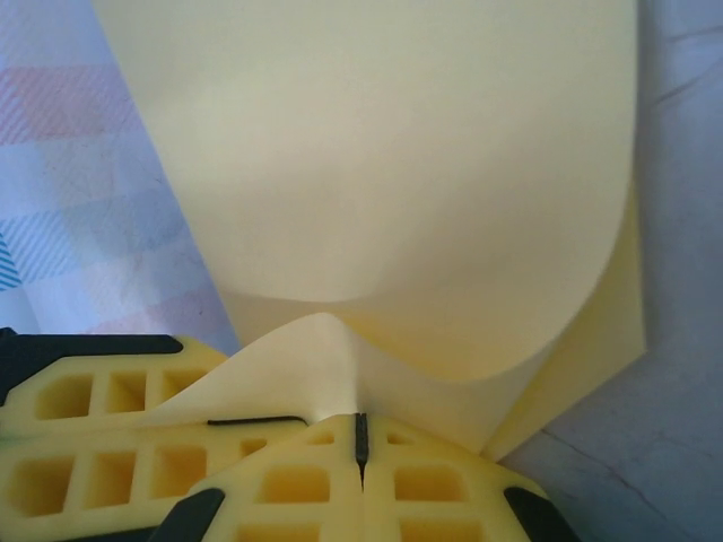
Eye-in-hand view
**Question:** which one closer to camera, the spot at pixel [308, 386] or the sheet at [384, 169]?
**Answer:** The sheet at [384, 169].

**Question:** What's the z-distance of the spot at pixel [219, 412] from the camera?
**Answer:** 9.7 cm.

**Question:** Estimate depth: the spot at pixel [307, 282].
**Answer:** 9.3 cm.

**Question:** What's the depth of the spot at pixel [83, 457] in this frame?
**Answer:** 8.4 cm.

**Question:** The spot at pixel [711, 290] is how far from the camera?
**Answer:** 4.4 cm.

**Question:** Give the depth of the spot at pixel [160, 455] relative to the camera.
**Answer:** 8.9 cm.

